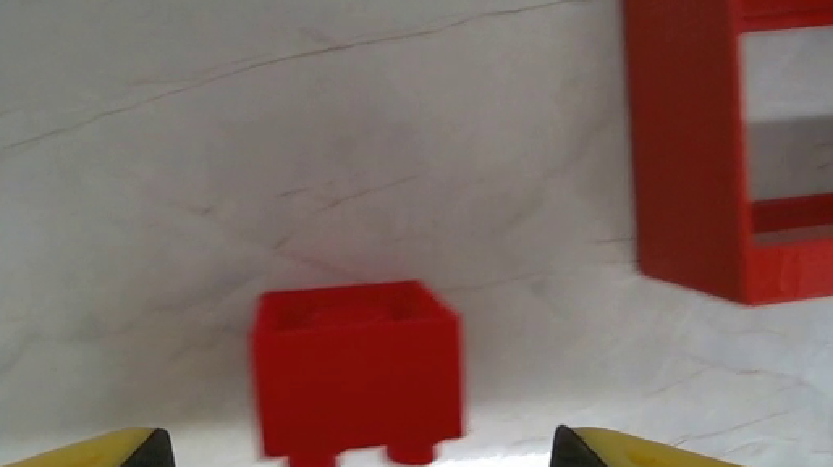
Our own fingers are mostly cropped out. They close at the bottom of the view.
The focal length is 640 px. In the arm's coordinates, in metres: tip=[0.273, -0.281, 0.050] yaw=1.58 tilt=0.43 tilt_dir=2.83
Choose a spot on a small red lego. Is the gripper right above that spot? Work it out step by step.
Small red lego: pixel (355, 370)
Going straight down, the gripper lands at: (362, 458)
Gap right in the image ≈ -0.001 m
Gap up in the image ≈ 0.013 m
Image right, in the arm's axes = (cos(yaw), sin(yaw)) = (cos(1.58), sin(1.58)) = (-0.009, 1.000)
Image up, in the arm's axes = (-sin(yaw), cos(yaw)) = (-1.000, -0.009)
Move = gap right × image right + gap up × image up = -0.001 × (-0.009, 1.000) + 0.013 × (-1.000, -0.009) = (-0.013, -0.001) m
Goal = tip + move = (0.273, -0.281) + (-0.013, -0.001) = (0.260, -0.282) m
Length of the move = √((-0.013)² + (-0.001)²) = 0.013 m
Lined up (within 0.02 m)? 0.013 < 0.02, so yes
